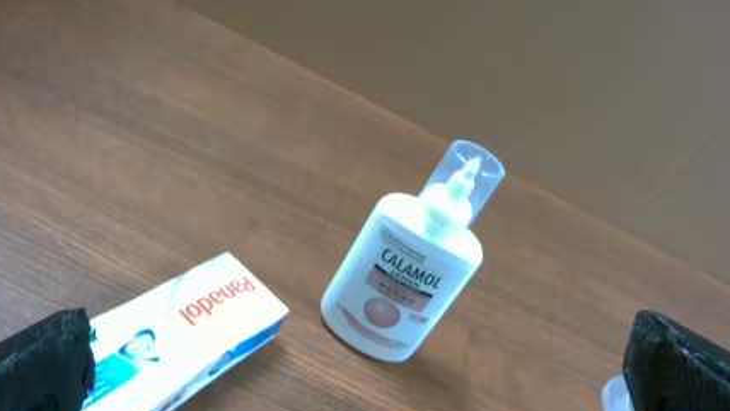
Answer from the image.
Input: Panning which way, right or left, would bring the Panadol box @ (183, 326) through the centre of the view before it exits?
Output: left
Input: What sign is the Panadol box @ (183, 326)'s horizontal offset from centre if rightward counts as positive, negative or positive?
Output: negative
